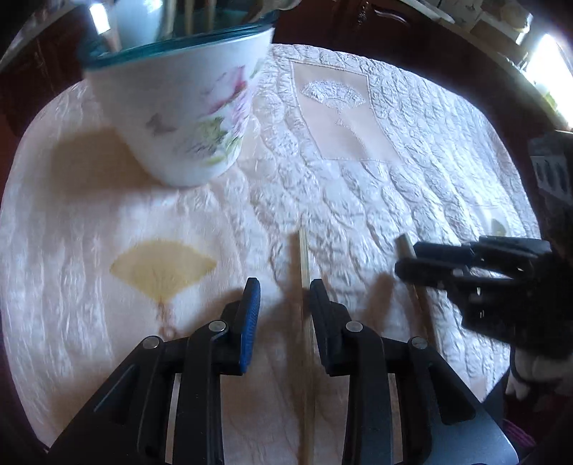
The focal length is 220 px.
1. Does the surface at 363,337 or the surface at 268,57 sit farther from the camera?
surface at 268,57
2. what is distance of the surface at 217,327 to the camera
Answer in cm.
7.9
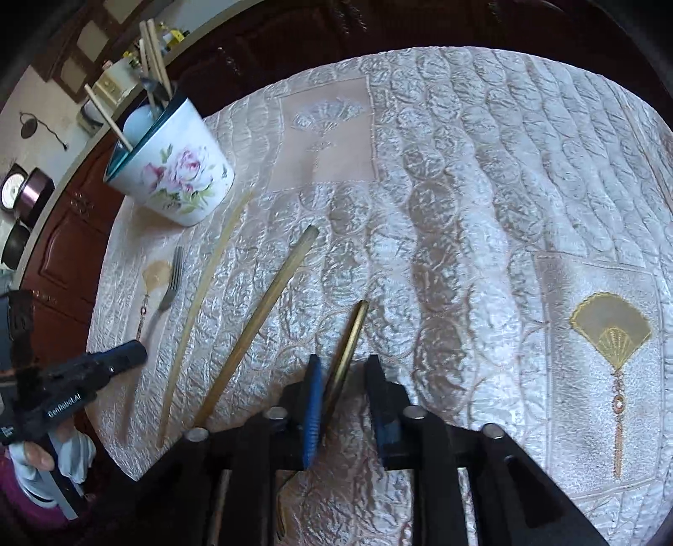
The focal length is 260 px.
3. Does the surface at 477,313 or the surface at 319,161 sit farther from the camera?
surface at 319,161
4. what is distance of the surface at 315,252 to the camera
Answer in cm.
16.4
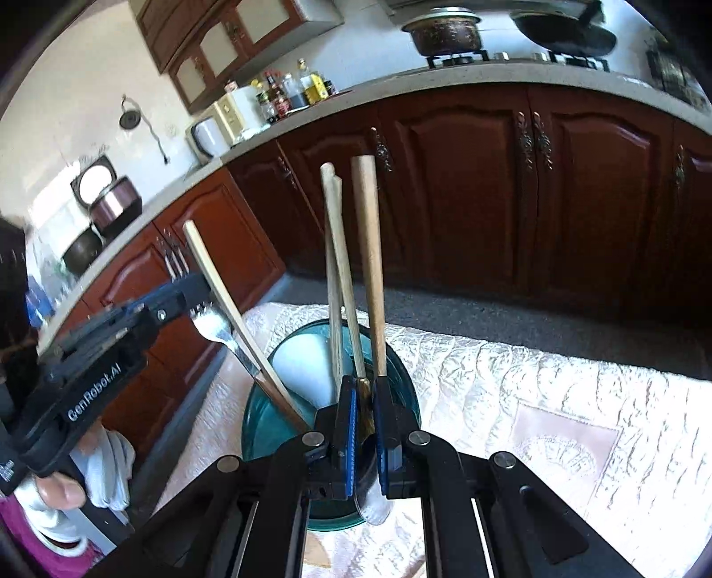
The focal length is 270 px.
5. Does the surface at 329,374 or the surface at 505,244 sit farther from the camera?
surface at 505,244
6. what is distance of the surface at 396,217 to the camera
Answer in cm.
85.3
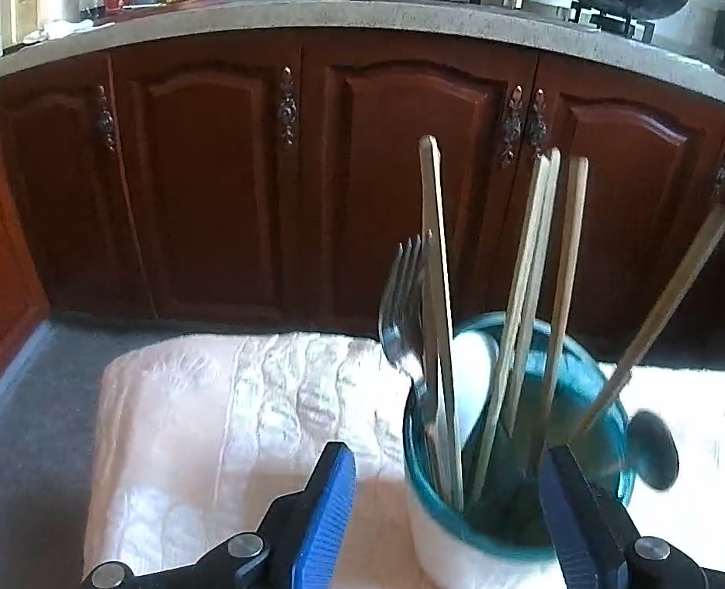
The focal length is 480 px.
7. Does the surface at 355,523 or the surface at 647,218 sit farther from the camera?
surface at 647,218
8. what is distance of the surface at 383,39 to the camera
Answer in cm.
72.2
